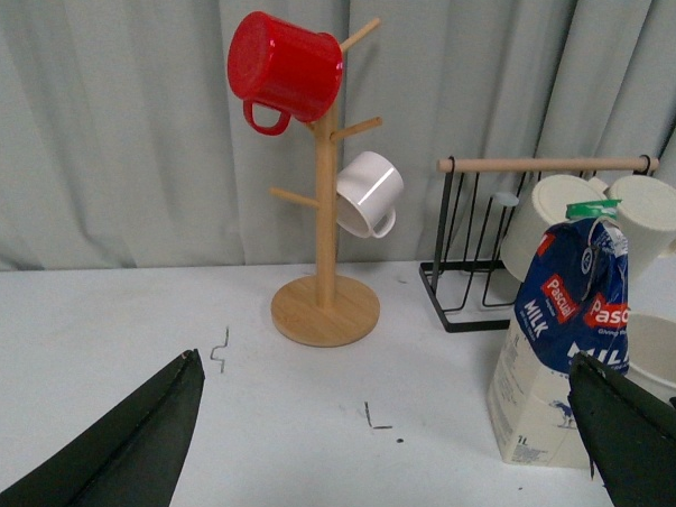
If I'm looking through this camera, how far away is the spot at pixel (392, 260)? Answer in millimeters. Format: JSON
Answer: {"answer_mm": 633}
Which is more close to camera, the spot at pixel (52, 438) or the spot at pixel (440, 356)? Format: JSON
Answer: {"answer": "spot at pixel (52, 438)"}
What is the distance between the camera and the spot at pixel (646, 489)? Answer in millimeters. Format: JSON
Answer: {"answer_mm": 78}
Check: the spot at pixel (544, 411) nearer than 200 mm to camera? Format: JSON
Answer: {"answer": false}
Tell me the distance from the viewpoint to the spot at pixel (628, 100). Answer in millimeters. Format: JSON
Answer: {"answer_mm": 511}
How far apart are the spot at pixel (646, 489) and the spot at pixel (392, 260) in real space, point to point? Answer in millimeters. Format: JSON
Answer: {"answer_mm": 556}
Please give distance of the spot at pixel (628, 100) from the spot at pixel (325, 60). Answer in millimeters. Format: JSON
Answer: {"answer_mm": 378}
